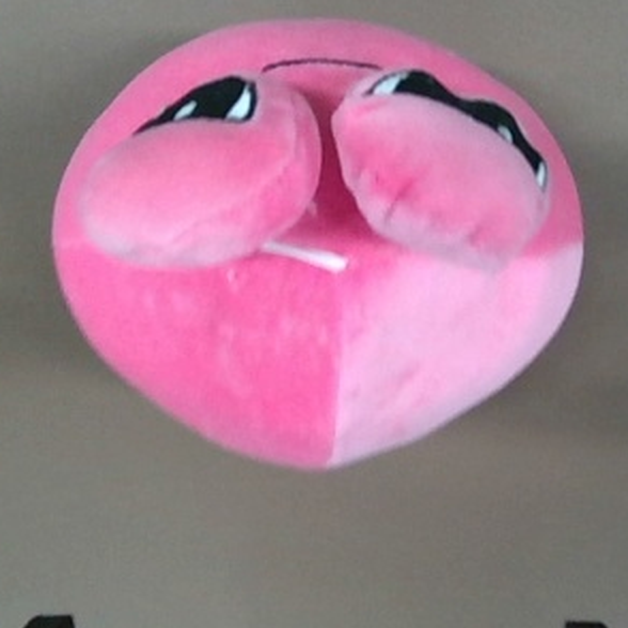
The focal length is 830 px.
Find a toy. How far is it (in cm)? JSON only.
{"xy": [319, 225], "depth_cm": 22.4}
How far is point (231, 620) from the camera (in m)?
0.42
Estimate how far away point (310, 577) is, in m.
0.41
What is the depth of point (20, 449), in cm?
38.3
